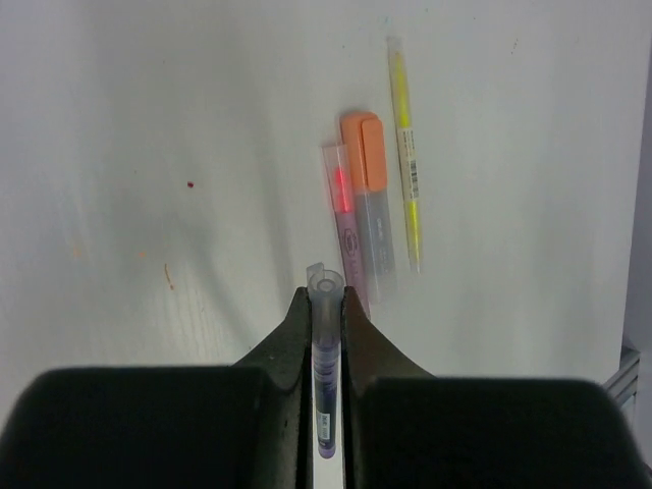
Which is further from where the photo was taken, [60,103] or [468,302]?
[468,302]

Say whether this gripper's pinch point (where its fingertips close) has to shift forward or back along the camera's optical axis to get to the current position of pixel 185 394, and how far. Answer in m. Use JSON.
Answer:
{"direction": "back", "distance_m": 0.116}

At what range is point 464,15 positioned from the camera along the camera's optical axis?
0.917 ft

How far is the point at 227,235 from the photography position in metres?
0.205

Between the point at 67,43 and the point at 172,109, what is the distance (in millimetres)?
44

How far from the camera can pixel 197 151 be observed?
7.46 inches

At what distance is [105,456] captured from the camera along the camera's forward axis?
3.0 cm

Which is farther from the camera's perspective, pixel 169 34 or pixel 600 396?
pixel 169 34

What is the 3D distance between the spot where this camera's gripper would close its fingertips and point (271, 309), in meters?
0.086

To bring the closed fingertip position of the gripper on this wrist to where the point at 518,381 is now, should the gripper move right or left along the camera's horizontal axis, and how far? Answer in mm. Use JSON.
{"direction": "right", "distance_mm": 18}

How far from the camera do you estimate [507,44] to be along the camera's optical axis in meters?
0.313

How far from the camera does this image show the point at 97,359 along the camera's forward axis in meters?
0.178

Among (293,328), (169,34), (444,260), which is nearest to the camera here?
(293,328)

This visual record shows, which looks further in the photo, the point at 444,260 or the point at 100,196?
the point at 444,260

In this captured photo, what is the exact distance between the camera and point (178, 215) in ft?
0.622

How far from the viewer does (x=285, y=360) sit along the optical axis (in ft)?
0.271

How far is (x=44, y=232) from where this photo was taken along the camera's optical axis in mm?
160

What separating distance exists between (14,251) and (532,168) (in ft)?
1.234

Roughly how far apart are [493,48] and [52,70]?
28.9 cm

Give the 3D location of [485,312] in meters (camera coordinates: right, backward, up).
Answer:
(0.136, -0.351, -0.058)

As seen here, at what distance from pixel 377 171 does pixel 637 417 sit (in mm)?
709

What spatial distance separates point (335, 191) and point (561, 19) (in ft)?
0.948

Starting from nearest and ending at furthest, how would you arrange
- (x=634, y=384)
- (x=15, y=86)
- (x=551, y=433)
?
1. (x=551, y=433)
2. (x=15, y=86)
3. (x=634, y=384)

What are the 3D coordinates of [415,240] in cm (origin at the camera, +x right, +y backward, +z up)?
(5.8, -28.0, 0.4)

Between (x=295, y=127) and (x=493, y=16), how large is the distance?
0.196 meters

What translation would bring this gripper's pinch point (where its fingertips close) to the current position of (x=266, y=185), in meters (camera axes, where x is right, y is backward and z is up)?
(-0.033, -0.064, 0.051)

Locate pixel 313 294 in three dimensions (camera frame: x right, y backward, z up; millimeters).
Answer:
(-6, -129, -16)
